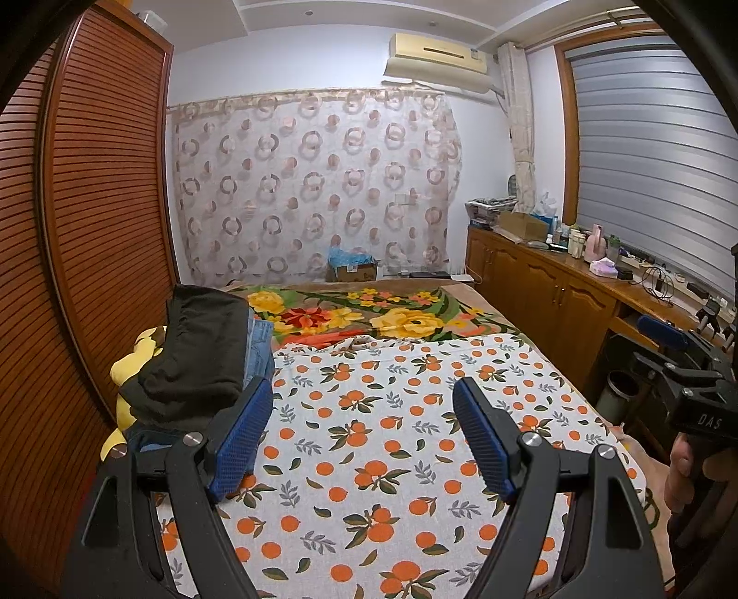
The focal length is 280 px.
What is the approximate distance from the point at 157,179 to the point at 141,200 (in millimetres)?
163

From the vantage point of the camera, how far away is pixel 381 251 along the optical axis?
2.152 m

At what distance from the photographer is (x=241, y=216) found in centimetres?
191.9

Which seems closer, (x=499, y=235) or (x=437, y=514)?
(x=437, y=514)

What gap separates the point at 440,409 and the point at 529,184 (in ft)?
6.747

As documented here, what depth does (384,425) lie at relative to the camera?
1.176 ft

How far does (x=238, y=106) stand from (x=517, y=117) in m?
2.079

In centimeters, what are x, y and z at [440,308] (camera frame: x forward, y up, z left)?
(130.4, 1.1, -37.2)

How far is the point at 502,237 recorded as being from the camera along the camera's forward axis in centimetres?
176.9

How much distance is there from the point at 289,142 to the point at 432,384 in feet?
6.453

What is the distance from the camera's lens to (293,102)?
161.7 cm

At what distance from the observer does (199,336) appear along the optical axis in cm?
32.8

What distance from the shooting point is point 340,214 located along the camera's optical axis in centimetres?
201.3

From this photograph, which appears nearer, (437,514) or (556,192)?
(437,514)

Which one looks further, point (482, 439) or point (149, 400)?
point (149, 400)

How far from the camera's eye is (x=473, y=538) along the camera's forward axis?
202 mm

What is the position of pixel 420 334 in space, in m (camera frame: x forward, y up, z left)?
(1.086, -0.092, -0.232)

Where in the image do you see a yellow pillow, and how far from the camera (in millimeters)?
[129, 364], 502 millimeters

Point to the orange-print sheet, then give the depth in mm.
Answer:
(392, 438), 338 mm
